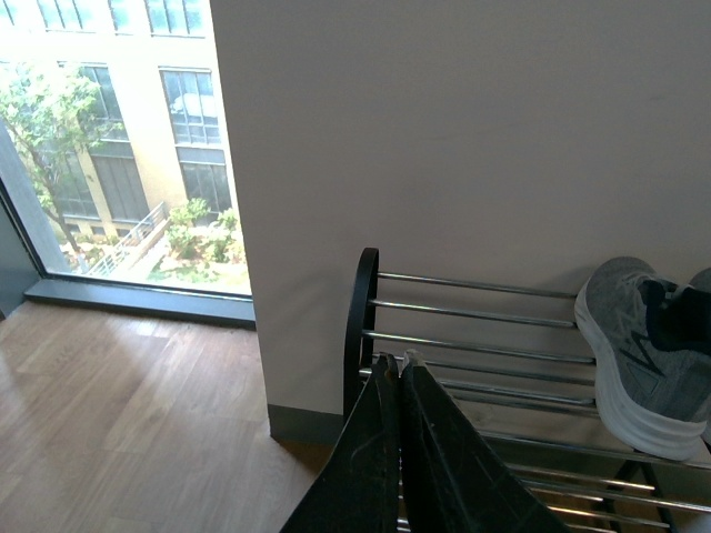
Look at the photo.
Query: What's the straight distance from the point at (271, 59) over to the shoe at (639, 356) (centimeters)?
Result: roughly 47.0 cm
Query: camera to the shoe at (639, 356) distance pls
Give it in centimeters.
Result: roughly 37.8 cm
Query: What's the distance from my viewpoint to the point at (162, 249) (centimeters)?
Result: roughly 117.1 cm
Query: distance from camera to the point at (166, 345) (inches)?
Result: roughly 45.5 in
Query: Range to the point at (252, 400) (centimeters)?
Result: roughly 102.9 cm
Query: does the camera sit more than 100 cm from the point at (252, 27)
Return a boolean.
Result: false
